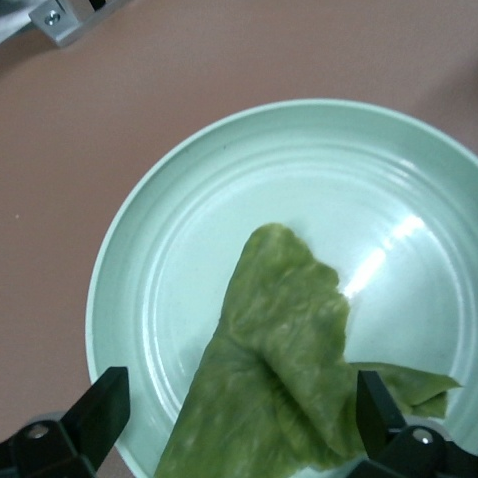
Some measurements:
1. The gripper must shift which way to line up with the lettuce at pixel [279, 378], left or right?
right
